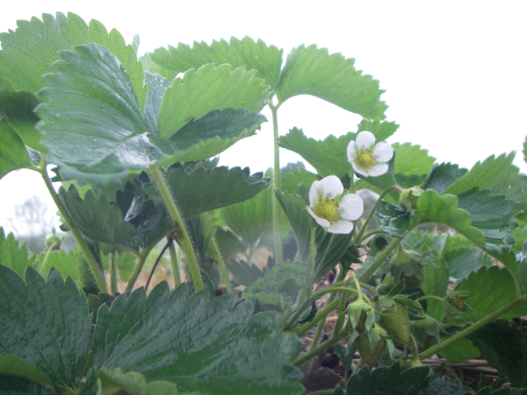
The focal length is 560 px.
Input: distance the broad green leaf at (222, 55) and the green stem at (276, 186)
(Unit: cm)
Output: about 8.5 cm
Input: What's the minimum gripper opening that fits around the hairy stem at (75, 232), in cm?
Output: about 0.3 cm
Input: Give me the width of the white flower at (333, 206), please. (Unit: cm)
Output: about 2.9 cm
